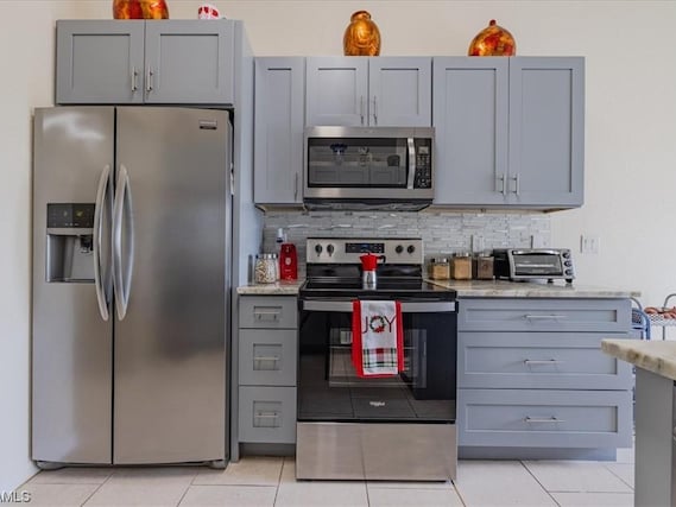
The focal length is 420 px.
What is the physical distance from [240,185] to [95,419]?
4.22ft

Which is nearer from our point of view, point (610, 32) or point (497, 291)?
point (497, 291)

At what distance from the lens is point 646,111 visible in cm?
279

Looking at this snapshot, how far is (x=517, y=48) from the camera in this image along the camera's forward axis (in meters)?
2.79

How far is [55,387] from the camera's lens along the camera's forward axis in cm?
190

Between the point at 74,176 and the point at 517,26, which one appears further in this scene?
the point at 517,26

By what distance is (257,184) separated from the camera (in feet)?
7.82

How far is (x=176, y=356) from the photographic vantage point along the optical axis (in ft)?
6.36

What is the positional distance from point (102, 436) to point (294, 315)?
3.38 feet

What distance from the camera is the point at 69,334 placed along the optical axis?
190 cm

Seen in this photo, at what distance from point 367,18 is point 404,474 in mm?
2461

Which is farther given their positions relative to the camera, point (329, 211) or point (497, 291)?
point (329, 211)

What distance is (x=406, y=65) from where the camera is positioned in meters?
2.38

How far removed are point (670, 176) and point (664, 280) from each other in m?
0.69

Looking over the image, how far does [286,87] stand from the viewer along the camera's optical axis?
2375 mm

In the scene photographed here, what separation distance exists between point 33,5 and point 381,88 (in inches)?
68.5

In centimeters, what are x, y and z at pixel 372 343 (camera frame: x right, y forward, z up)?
(15, 186, -40)

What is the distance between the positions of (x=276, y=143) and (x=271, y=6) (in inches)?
41.8

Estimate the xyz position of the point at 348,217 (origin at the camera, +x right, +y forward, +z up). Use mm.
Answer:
(69, 2732, 233)

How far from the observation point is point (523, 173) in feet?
7.87

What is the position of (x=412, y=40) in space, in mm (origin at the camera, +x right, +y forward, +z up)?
(492, 2760, 1401)
